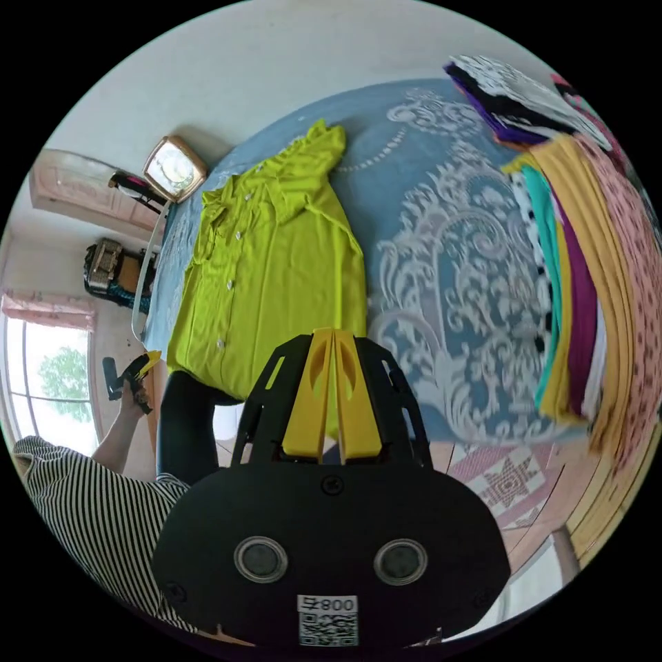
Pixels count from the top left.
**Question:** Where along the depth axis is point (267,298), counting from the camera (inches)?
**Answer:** 14.0 inches from the camera.

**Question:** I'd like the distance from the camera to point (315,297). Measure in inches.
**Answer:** 12.0 inches from the camera.

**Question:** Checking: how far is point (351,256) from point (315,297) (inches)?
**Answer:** Somewhere around 3.4 inches.

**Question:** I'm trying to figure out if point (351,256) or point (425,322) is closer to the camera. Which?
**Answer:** Point (425,322) is closer.

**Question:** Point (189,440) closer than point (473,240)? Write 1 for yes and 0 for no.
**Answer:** 0

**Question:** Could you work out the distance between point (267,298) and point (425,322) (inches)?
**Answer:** The distance is about 11.0 inches.

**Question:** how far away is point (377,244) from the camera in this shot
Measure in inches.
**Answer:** About 10.6 inches.

